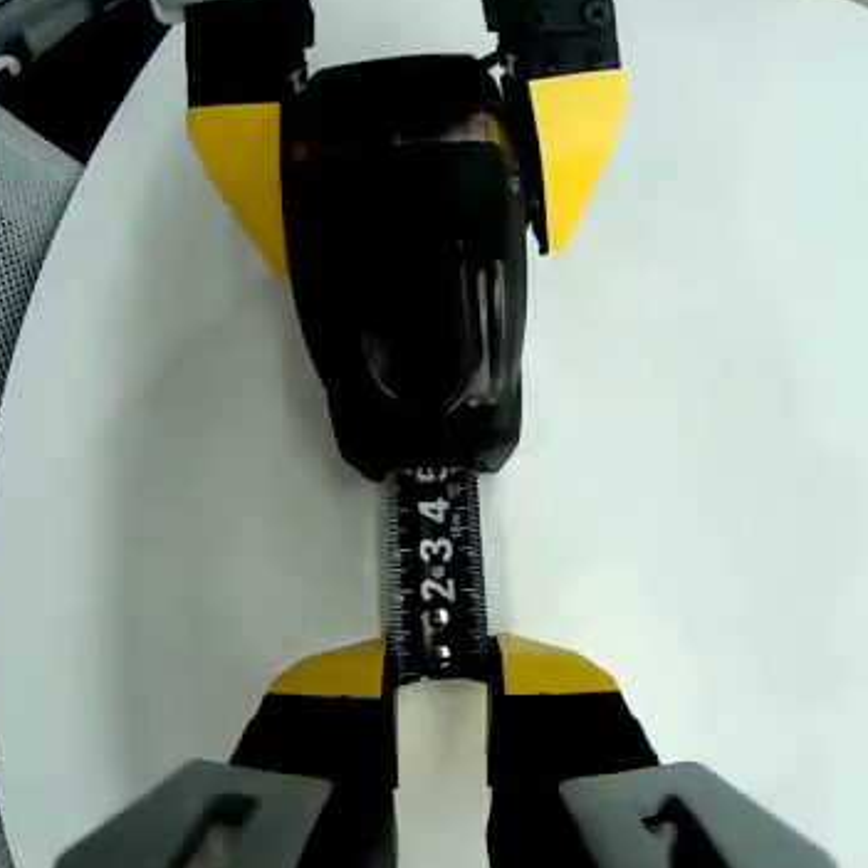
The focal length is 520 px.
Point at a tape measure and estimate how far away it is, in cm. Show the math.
Position in the image: (436, 614)
Edge pixels: (387, 576), (483, 572)
Size in the image = sqrt((483 - 387)^2 + (576 - 572)^2) = 96 px
Real size: about 2.3 cm
Distance = focal length * real size / size in the image = 520 * 2.3 / 96 = 12.5 cm
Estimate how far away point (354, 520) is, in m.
0.138
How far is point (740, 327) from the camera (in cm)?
15.5
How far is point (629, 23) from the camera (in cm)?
23.4
